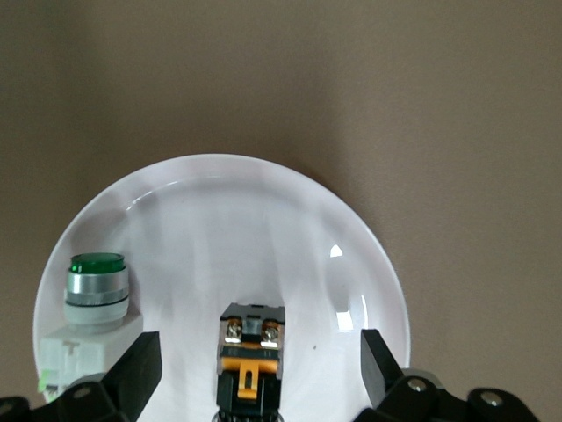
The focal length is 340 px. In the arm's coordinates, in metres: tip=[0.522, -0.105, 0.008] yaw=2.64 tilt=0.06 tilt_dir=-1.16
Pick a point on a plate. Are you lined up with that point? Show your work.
Plate: at (213, 230)
Going straight down, the gripper lands at: (260, 336)
Gap right in the picture ≈ -0.024 m
Gap up in the picture ≈ 0.050 m
Picture right, in the arm's axes = (cos(yaw), sin(yaw)) = (cos(2.64), sin(2.64)) = (-0.877, 0.481)
Picture up, in the arm's axes = (-sin(yaw), cos(yaw)) = (-0.481, -0.877)
Move = gap right · picture right + gap up · picture up = -0.024 · (-0.877, 0.481) + 0.050 · (-0.481, -0.877) = (-0.003, -0.055) m
Goal = tip + move = (0.522, -0.105) + (-0.003, -0.055) = (0.519, -0.160) m
Distance to move = √((-0.003)² + (-0.055)²) = 0.055 m
Lined up (within 0.02 m)? 0.055 ≥ 0.02, so no
